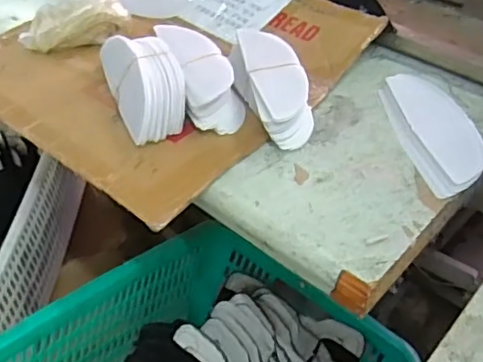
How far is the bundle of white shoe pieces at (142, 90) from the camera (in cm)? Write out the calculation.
Edges: (117, 35), (157, 142)
Real size ≈ 15.7 cm
Apparent size = √((157 − 117)² + (142 − 35)²) = 114 px
Focal length ≈ 560 px
Depth = focal length × real size ÷ apparent size = 560 × 15.7 ÷ 114 = 77.1 cm
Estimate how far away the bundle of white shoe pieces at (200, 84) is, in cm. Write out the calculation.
Edges: (184, 27), (228, 135)
Real size ≈ 16.5 cm
Apparent size = √((228 − 184)² + (135 − 27)²) = 117 px
Depth = focal length × real size ÷ apparent size = 560 × 16.5 ÷ 117 = 79.0 cm
